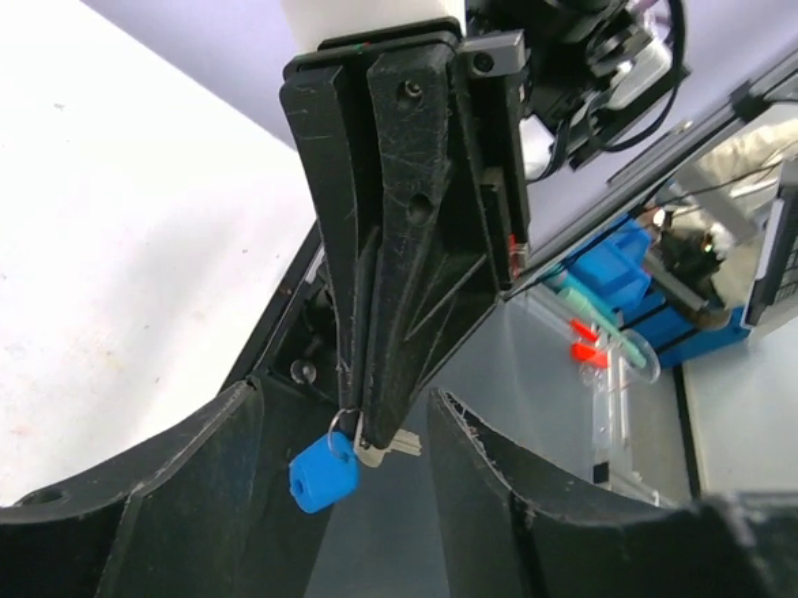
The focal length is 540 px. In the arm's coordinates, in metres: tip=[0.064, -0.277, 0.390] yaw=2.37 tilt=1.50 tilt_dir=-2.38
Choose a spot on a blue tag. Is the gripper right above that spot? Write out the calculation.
Blue tag: pixel (324, 473)
Spot straight below the gripper: (108, 586)
Offset right in the picture ~ 0.017 m
Offset up in the picture ~ -0.007 m (measured in the arm's xy plane; from this camera angle, the point appears above the landing spot)
Picture right, in the arm's axes = (cos(yaw), sin(yaw)) = (cos(2.37), sin(2.37)) = (-0.717, 0.697)
Picture up, in the arm's axes = (-sin(yaw), cos(yaw)) = (-0.697, -0.717)
Move = offset right * picture right + offset up * picture up = 0.017 * (-0.717, 0.697) + (-0.007) * (-0.697, -0.717) = (-0.007, 0.017) m
Target = tip + move = (0.064, -0.277) + (-0.007, 0.017) = (0.057, -0.260) m
Length of the move = sqrt((-0.007)**2 + 0.017**2) = 0.018 m
Lined up (within 0.02 m)? 0.018 < 0.02, so yes
